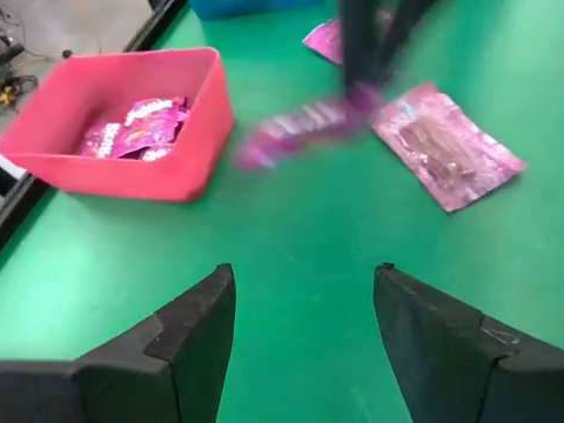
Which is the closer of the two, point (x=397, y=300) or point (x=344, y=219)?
point (x=397, y=300)
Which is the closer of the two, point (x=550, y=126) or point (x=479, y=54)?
point (x=550, y=126)
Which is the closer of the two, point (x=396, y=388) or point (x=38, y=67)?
point (x=396, y=388)
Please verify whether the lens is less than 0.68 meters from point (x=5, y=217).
yes
